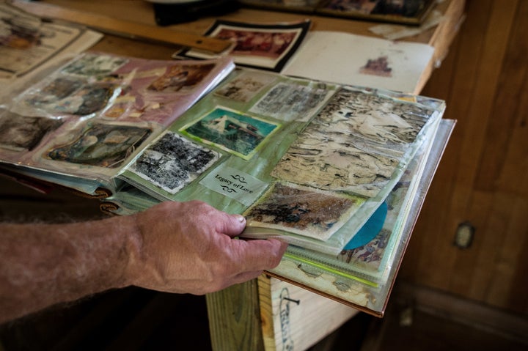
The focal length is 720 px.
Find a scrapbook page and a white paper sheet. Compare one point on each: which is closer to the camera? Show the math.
Scrapbook page: at (287, 154), depth: about 71.2 cm
White paper sheet: at (356, 56), depth: about 88.5 cm
Depths: 71.2 < 88.5
Closer to the camera: scrapbook page
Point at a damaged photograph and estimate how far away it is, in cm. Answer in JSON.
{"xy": [353, 143], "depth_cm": 71.0}
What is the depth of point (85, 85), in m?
0.858
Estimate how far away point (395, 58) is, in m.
0.860
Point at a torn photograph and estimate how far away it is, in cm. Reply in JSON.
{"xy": [255, 43], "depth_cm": 94.2}
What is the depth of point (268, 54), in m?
0.916
